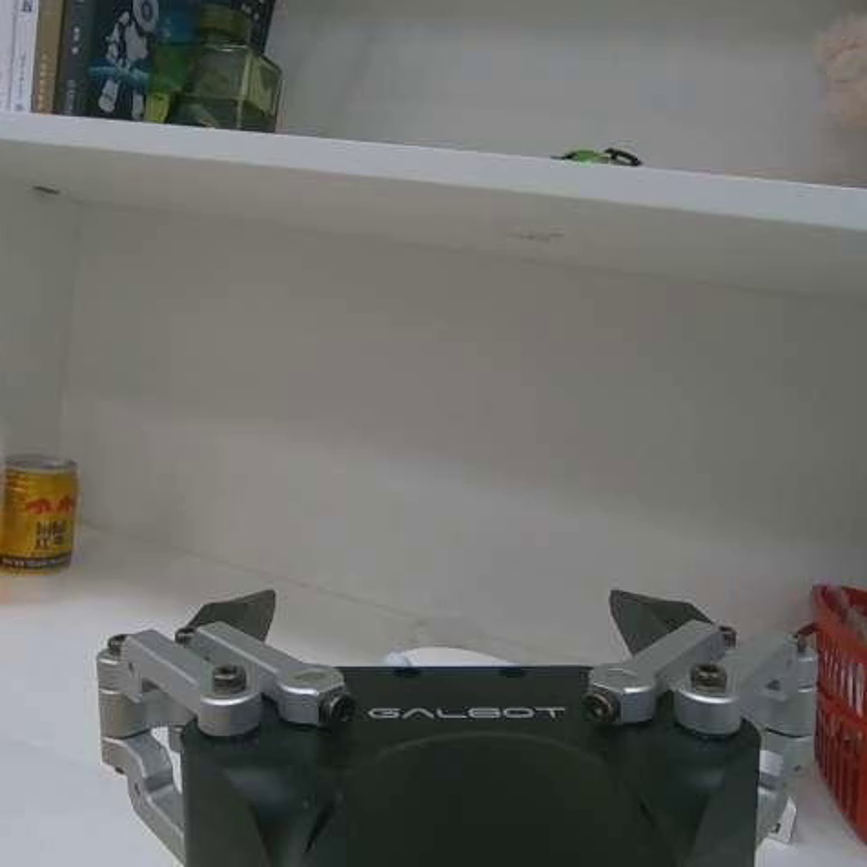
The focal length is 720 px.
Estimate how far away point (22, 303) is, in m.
0.669
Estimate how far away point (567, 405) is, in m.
0.593
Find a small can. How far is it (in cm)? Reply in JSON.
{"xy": [42, 489], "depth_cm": 58.4}
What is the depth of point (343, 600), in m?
0.657
